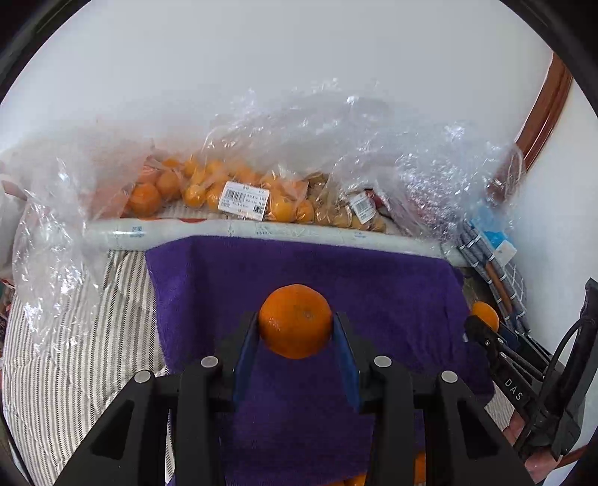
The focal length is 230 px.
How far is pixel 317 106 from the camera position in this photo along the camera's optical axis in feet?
0.832

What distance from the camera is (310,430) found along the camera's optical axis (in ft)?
0.479

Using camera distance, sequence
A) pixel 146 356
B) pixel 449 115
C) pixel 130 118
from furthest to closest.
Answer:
pixel 449 115
pixel 130 118
pixel 146 356

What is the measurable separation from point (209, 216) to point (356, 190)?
19.2cm

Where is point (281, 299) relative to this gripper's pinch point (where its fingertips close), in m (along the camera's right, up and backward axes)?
(-0.007, 0.015, 0.017)

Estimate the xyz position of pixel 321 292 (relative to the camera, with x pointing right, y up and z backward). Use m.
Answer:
(0.027, -0.033, -0.232)

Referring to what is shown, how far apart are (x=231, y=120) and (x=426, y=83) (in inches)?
12.42

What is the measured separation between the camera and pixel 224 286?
7.85 inches

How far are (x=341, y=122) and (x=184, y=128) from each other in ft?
0.698

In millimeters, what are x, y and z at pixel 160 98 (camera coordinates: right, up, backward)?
(-179, 215, -209)

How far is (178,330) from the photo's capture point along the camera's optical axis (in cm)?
14.3

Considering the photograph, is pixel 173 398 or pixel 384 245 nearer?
pixel 173 398

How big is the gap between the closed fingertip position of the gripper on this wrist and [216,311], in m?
0.088

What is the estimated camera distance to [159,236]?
191mm

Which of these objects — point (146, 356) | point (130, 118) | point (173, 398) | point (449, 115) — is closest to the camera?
point (173, 398)

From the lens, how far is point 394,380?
65 mm

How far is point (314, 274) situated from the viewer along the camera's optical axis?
0.235 metres

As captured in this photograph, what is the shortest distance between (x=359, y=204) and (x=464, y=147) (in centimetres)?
17.1

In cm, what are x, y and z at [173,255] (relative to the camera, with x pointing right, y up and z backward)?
(-10.4, 0.4, -17.5)

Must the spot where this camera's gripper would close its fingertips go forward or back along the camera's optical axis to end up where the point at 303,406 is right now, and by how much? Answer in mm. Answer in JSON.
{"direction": "forward", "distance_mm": 28}

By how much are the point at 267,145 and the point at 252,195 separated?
0.075m

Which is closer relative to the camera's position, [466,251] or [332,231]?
[332,231]

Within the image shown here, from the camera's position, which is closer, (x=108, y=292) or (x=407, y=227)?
(x=108, y=292)

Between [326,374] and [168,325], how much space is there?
5.29 inches

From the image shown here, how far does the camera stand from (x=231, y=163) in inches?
10.53

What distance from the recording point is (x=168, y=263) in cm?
17.1

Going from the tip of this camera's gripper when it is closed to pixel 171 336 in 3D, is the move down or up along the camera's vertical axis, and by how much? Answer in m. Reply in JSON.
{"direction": "down", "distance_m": 0.019}
